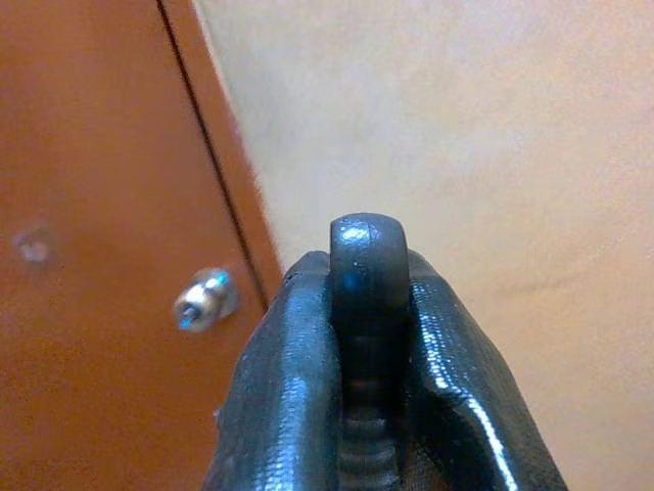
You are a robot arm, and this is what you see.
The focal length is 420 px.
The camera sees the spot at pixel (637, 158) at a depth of 35.8 cm.
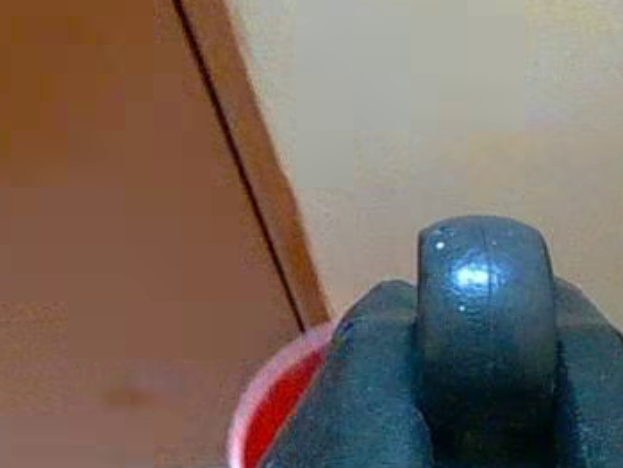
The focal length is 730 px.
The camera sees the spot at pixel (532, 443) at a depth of 6.6 cm.
